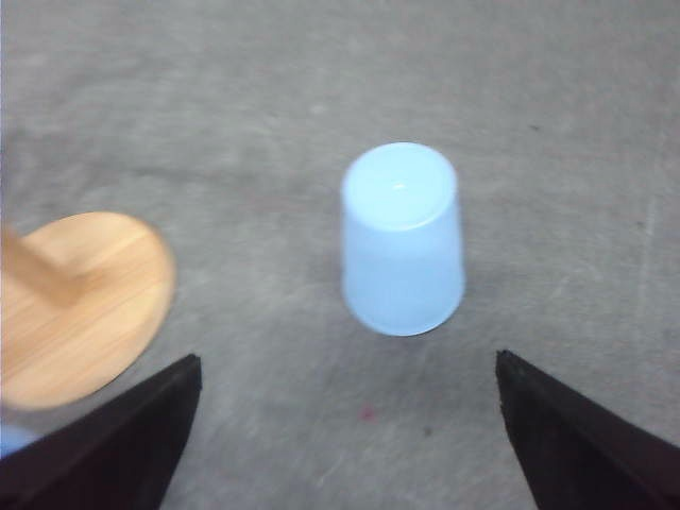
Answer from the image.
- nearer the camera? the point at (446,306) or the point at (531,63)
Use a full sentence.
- Of the point at (446,306) and the point at (531,63), the shallower in depth is the point at (446,306).
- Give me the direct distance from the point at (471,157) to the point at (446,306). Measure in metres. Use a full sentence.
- The real-world distance between the point at (471,157) and the point at (446,306) is approximately 0.137 m.
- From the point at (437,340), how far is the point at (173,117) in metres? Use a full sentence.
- Going straight from the point at (437,340) to the point at (173,117) covers 0.316 m.
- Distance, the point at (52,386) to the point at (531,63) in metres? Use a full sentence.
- Measured in 3D, the distance from the point at (52,386) to the point at (531,63) is 0.452 m.
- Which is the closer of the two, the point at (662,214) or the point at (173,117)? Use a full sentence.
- Measured from the camera, the closer of the point at (662,214) and the point at (173,117) is the point at (662,214).
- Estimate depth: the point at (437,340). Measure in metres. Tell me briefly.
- The scene depth at the point at (437,340) is 0.312 m.
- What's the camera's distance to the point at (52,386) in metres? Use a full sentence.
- By my estimate, the point at (52,386) is 0.317 m from the camera.
